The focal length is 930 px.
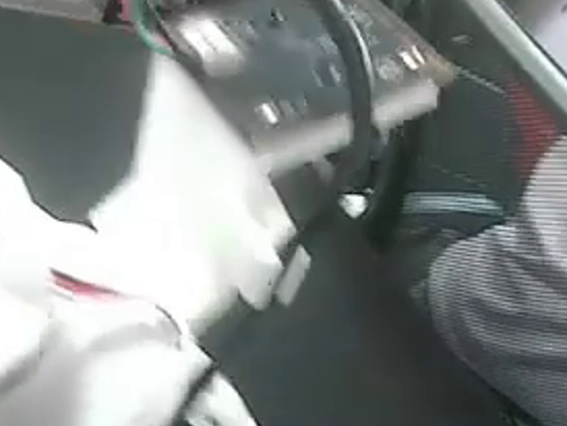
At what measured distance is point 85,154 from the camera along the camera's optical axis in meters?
0.546

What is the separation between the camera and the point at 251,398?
0.456 metres

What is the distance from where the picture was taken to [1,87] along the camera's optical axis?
1.833ft

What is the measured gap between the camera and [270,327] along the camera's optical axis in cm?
49.9

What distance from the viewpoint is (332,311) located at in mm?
528

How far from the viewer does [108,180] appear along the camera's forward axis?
0.537 metres

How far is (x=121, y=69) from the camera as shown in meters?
0.622

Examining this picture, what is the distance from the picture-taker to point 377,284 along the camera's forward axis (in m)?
0.564

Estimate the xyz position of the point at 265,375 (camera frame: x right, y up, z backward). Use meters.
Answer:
(-0.009, -0.082, -0.471)

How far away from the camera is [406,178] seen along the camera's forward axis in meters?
0.672
